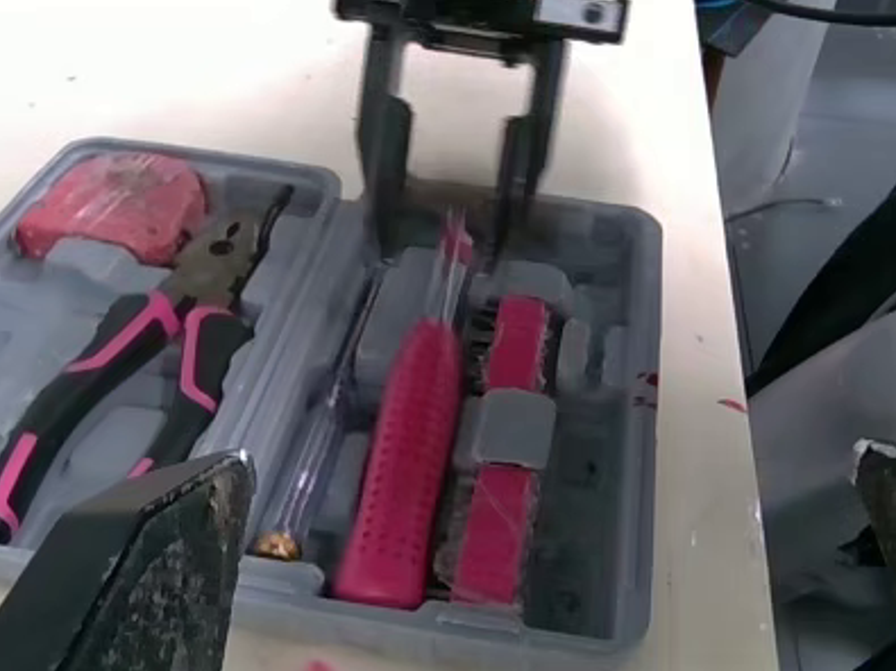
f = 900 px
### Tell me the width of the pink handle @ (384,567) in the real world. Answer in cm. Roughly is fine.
about 2 cm

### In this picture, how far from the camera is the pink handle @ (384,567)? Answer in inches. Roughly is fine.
about 9 in

